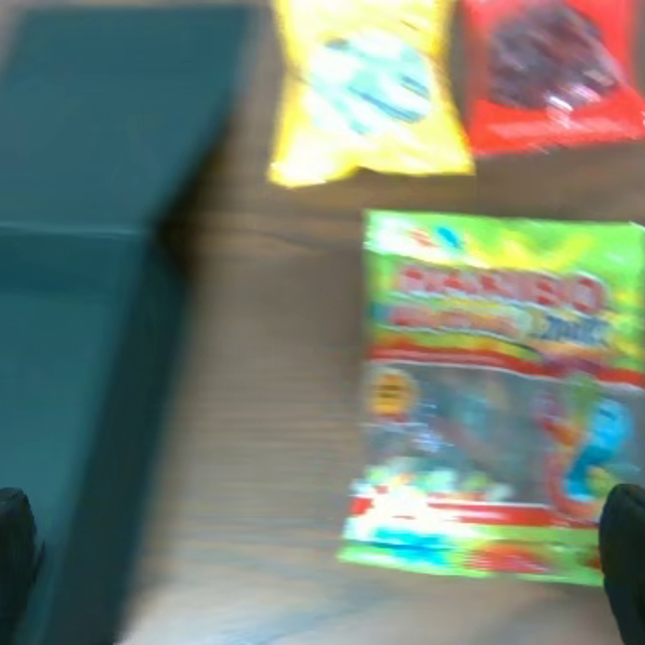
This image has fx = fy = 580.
Which direction, right or left, would a robot push the yellow pack at (368, 115) to get it to the red pack at (554, 99)? -> right
Is 52 cm forward too short, in the sense that the gripper's fingertips would stop short of the red pack at (554, 99)? True or false? -> false
So the gripper's too close to the red pack at (554, 99) — which way should it move in the image, up or down? -> down
